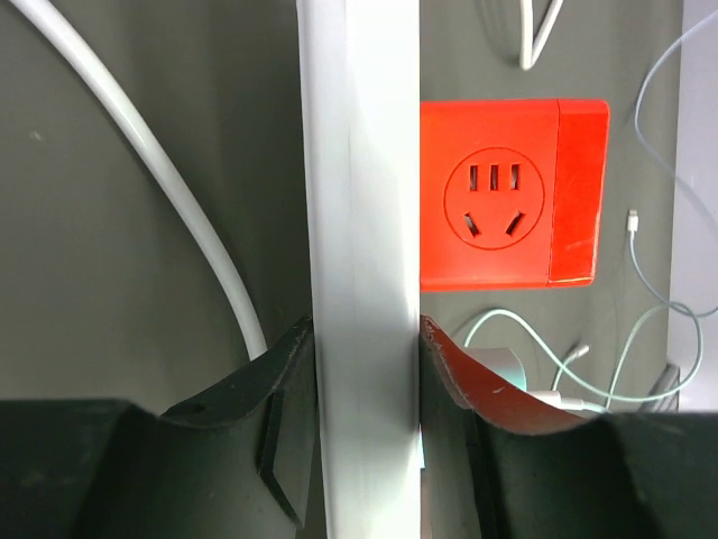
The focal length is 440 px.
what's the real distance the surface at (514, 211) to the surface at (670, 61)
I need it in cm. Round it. 47cm
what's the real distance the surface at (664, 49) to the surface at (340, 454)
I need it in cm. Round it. 52cm
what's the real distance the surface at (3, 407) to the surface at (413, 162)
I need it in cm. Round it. 9cm
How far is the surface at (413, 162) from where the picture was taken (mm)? 110mm
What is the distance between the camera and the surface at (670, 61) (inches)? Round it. 18in
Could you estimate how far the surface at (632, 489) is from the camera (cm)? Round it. 3cm
